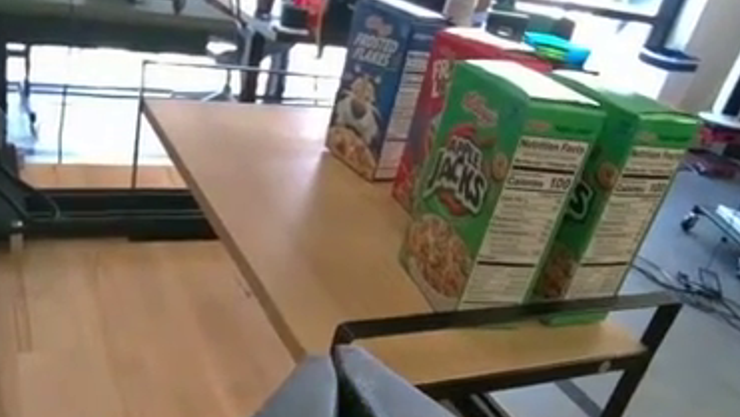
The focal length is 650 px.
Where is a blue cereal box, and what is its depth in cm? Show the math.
Pixel: (395, 28)
Opposite edges: (350, 164), (406, 0)
Size in pixels = sqrt((406 - 350)^2 + (164 - 0)^2) = 173 px
Real size ≈ 12.7 cm
Depth = focal length * real size / size in pixels = 650 * 12.7 / 173 = 47.7 cm
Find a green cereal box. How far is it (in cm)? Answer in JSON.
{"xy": [519, 126], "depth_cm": 28.5}
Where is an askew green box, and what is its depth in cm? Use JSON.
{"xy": [649, 132], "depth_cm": 30.1}
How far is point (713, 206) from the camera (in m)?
3.658
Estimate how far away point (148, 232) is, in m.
0.666
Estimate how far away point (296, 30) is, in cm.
245.4
